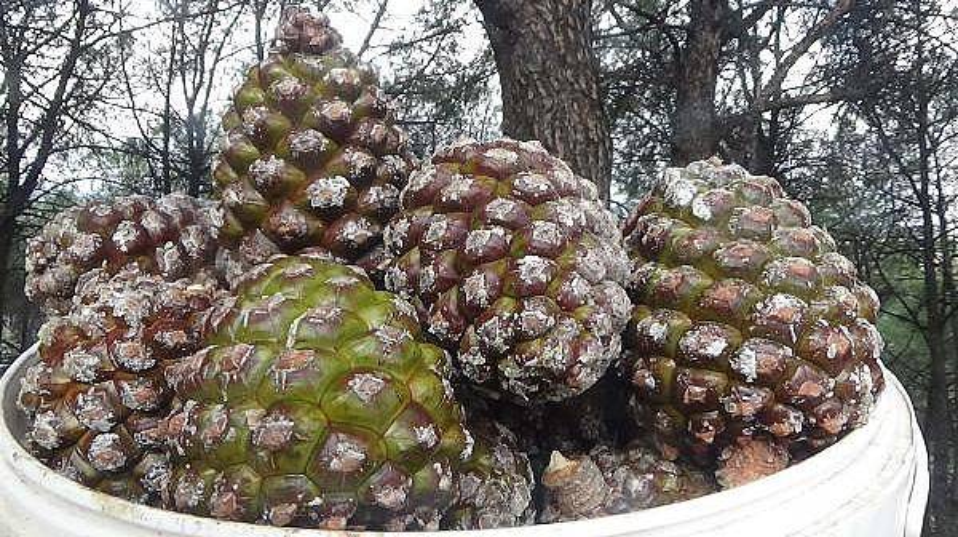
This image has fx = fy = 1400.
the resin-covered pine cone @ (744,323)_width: 8.8cm
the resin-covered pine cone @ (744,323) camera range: 49.8cm
